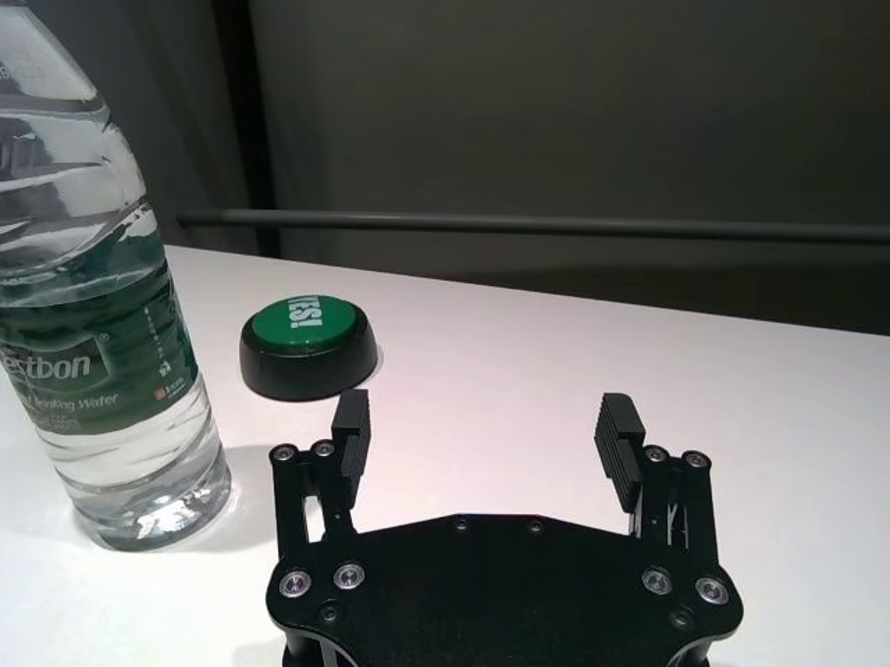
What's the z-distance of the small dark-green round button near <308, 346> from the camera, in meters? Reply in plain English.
Measured from the camera, the small dark-green round button near <308, 346> is 0.321m away.

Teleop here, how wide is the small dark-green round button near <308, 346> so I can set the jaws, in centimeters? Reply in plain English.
The small dark-green round button near <308, 346> is roughly 8.1cm across.

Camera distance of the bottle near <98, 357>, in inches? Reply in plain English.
The bottle near <98, 357> has a depth from the camera of 7.2in.

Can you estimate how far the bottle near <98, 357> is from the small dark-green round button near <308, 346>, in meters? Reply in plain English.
The Euclidean distance from the small dark-green round button near <308, 346> to the bottle near <98, 357> measures 0.142m.

